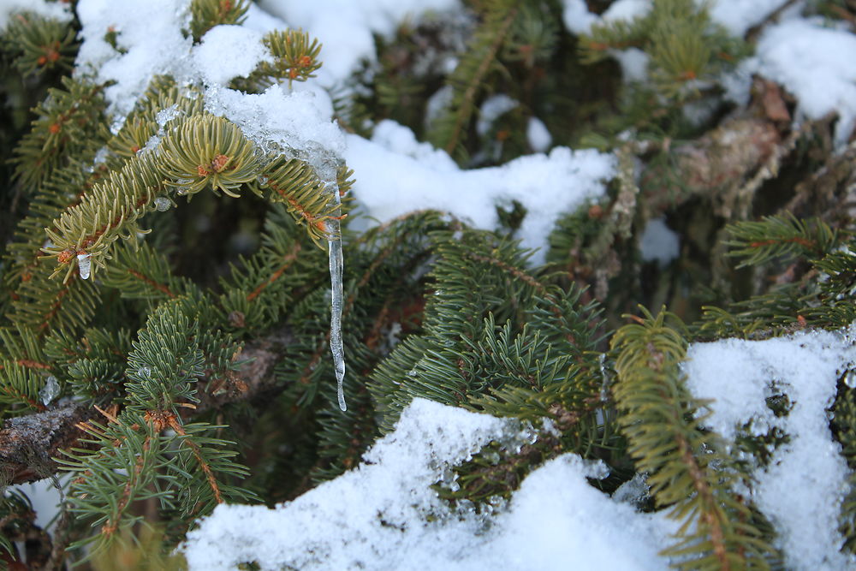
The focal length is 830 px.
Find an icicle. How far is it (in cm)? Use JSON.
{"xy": [335, 280], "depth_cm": 40.6}
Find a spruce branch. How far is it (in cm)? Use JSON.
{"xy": [779, 239], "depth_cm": 43.7}
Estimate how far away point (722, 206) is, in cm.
53.3
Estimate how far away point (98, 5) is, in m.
0.462
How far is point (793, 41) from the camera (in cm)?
53.7
